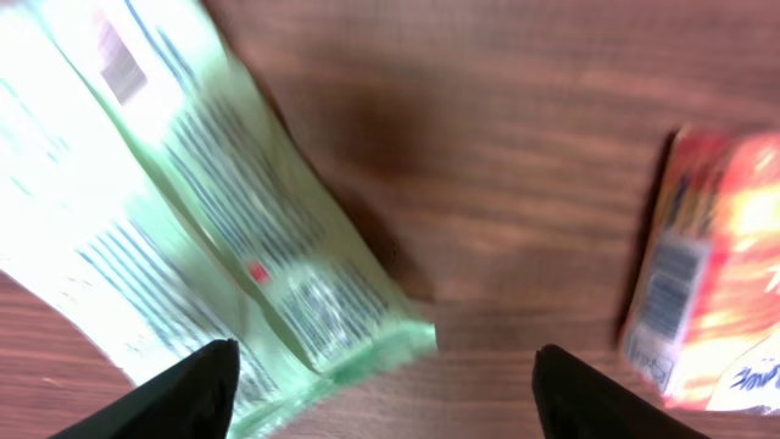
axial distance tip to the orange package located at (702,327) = 1.2 centimetres
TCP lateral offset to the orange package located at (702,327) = 8.5 centimetres to the right
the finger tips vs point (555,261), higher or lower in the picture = lower
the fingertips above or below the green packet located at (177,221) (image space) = below
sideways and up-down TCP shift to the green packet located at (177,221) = 6.2 centimetres to the left, 2.2 centimetres up
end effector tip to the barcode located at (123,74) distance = 10.2 centimetres
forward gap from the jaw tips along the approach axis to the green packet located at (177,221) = 3.3 centimetres
